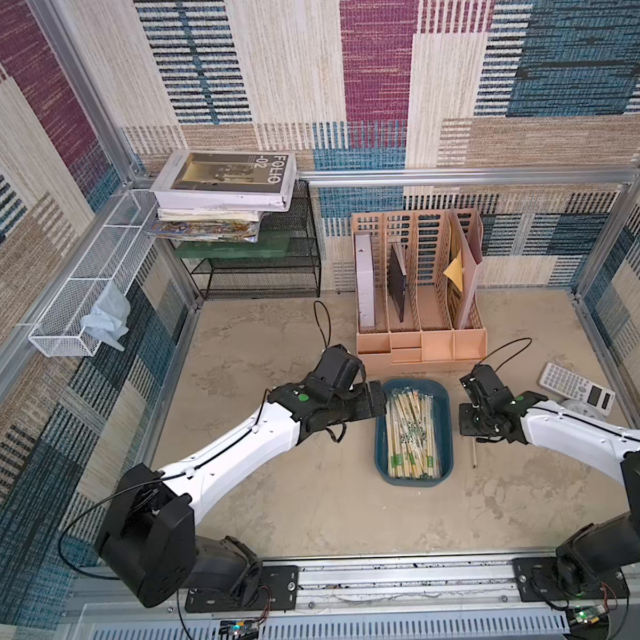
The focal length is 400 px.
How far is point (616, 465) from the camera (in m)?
0.487
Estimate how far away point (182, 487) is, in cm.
44.2
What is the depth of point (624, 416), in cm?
97.9
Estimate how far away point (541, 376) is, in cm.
103.8
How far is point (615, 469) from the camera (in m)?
0.493
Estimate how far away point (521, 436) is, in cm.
64.5
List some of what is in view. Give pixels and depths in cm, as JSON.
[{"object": "yellow paper in organizer", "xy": [454, 271], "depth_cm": 90.8}, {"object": "aluminium front rail", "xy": [480, 588], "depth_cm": 75.3}, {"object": "green folder on shelf", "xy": [268, 244], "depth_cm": 102.5}, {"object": "white box in organizer", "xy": [364, 264], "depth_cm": 100.6}, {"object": "black wire mesh shelf", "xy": [292, 275], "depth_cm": 122.7}, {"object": "black notebook in organizer", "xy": [397, 272], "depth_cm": 104.4}]
